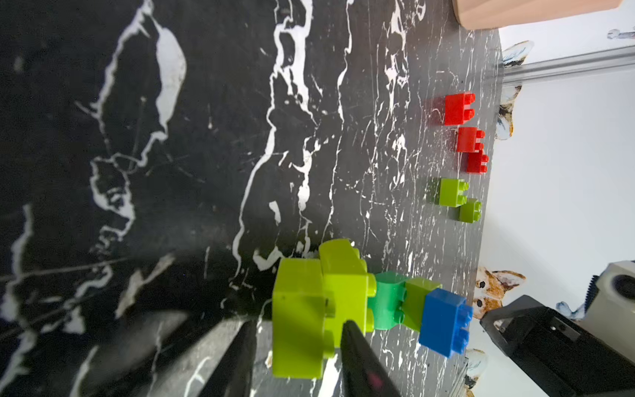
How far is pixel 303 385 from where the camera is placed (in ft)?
0.474

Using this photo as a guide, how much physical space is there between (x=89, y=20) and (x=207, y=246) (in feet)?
0.223

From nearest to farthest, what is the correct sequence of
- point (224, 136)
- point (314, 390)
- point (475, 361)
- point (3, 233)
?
1. point (3, 233)
2. point (224, 136)
3. point (314, 390)
4. point (475, 361)

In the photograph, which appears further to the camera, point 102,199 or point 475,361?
point 475,361

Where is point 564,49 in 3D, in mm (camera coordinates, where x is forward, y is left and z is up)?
(621, -576, 326)

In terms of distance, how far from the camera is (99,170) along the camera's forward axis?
6.2cm

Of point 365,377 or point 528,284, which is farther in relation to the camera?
point 528,284

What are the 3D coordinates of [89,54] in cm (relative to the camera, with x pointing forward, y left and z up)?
(5.8, 5.7, 3.4)

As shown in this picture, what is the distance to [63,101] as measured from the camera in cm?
5.6

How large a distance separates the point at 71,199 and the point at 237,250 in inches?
2.13

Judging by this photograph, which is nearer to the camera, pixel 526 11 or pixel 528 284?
pixel 526 11

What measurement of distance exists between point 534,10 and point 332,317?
33.0 centimetres

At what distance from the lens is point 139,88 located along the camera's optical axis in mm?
67

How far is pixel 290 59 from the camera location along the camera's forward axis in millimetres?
110

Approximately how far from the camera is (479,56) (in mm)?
417

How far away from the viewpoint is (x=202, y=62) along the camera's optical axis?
80mm

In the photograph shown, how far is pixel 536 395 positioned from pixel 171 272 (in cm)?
92.0

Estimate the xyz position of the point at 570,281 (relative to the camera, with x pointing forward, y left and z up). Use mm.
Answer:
(622, -579, -178)

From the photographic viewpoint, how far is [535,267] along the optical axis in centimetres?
65.9

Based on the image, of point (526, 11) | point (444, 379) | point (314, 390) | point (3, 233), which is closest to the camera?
point (3, 233)

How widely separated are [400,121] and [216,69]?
0.529 ft

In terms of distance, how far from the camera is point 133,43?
2.56 inches

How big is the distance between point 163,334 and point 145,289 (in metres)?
0.017
